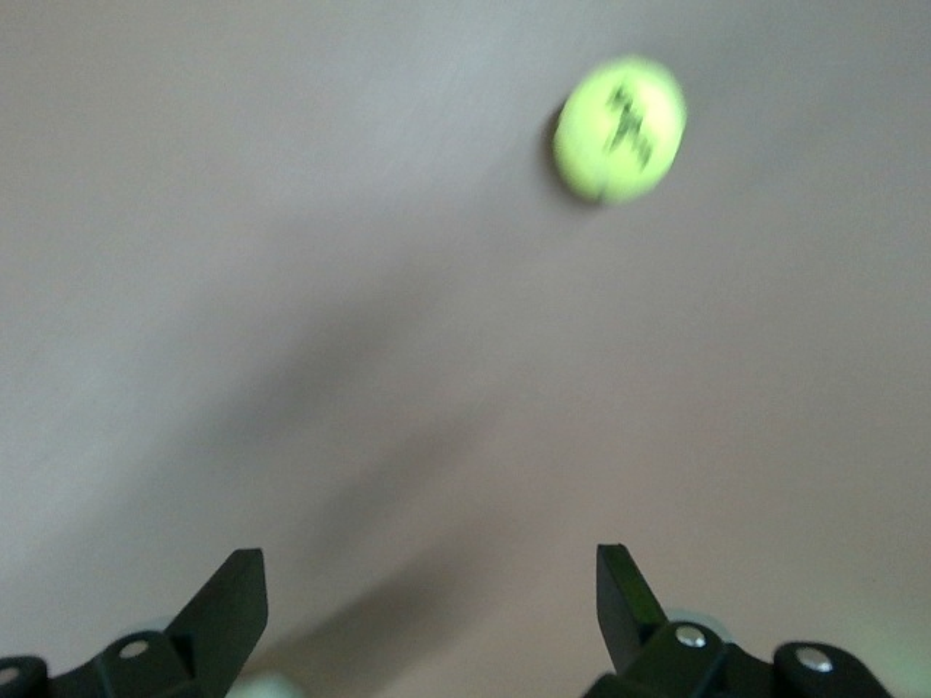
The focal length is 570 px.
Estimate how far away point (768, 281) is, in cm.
38.5
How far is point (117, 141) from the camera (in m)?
0.311
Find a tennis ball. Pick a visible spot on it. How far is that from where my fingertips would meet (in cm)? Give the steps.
Where the fingertips would meet: pixel (431, 556), depth ≈ 16.4 cm
Tennis ball: pixel (621, 119), depth ≈ 28.8 cm
Ahead = object depth - fingertip depth = 28.8 - 16.4 = 12.4 cm
Right of the fingertips ≈ 8.9 cm
Down from the fingertips ≈ -17.9 cm
Total distance = sqrt(ahead^2 + right^2 + down^2) = sqrt(12.4^2 + 8.9^2 + (-17.9)^2) = 23.5 cm
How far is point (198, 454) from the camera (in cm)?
36.8
